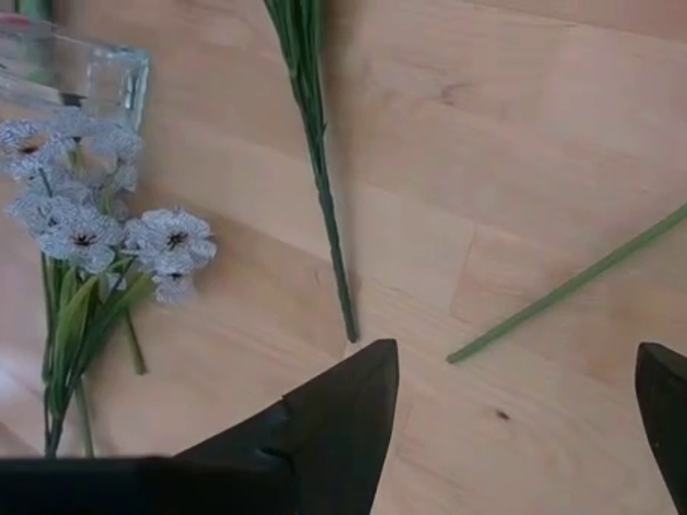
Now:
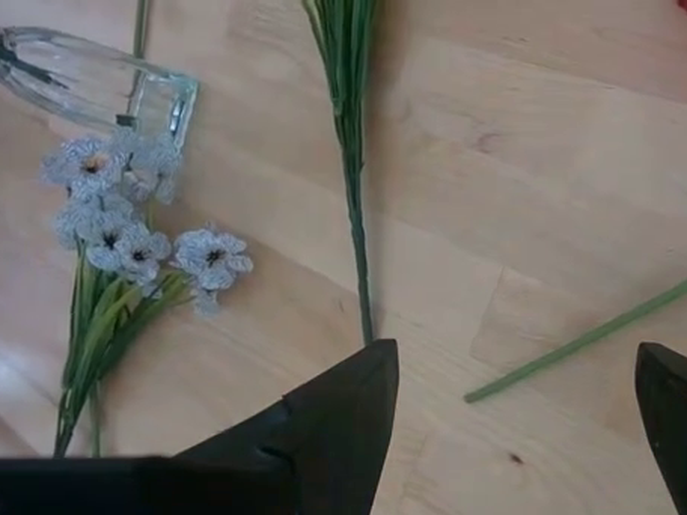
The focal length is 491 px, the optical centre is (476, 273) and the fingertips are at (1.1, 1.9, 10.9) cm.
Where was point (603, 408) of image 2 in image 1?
[586, 358]
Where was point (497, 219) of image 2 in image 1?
[467, 173]
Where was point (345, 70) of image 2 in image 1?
[296, 28]
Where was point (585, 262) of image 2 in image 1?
[558, 211]
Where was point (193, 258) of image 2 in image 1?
[152, 240]
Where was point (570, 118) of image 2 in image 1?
[534, 61]
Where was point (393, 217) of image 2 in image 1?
[361, 180]
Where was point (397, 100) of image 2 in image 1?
[354, 56]
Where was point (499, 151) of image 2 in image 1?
[464, 102]
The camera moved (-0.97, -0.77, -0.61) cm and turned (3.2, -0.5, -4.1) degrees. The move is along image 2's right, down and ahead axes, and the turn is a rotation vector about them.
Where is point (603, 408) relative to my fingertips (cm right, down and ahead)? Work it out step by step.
Match in image 1: (586, 358)
Lens distortion: small
Corrected for the turn = (586, 358) rotated by (-3.2, 0.5, 4.1) degrees = (584, 395)
Disparity in x = 584 - 603 = -19 px
Pixels from centre = 584 - 476 = 108 px
Depth = (focal length · move right - pixels from centre · move ahead) / disparity = (491 · (-0.97) - 108 · (-0.61)) / (-19) = (-476.27 - (-65.88)) / (-19) = -410.39 / (-19) = 21.6 cm
Right of the camera = (x - centre x) · depth / focal length = (603 - 476) · 21.6 / 491 = 5.6 cm
Down from the camera = (y - centre y) · depth / focal length = (408 - 273) · 21.6 / 491 = 5.9 cm
From the fingertips = (right, down, depth) - fingertips = (5.6, 5.9, 21.6) - (1.1, 1.9, 10.9) = (4.5, 4.0, 10.7) cm
Between the fingers? no
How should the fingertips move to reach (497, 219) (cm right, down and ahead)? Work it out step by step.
Match in image 1: (467, 173)
Lens distortion: small
Corrected for the turn = (467, 173) rotated by (-3.2, 0.5, 4.1) degrees = (477, 201)
Disparity in x = 477 - 497 = -20 px
Pixels from centre = 477 - 476 = 1 px
Depth = (focal length · move right - pixels from centre · move ahead) / disparity = (491 · (-0.97) - 1 · (-0.61)) / (-20) = (-476.27 - (-0.61)) / (-20) = -475.66 / (-20) = 23.8 cm
Right of the camera = (x - centre x) · depth / focal length = (497 - 476) · 23.8 / 491 = 1.0 cm
Down from the camera = (y - centre y) · depth / focal length = (219 - 273) · 23.8 / 491 = -2.6 cm
From the fingertips = (right, down, depth) - fingertips = (1.0, -2.6, 23.8) - (1.1, 1.9, 10.9) = (-0.1, -4.5, 12.9) cm
Between the fingers? no
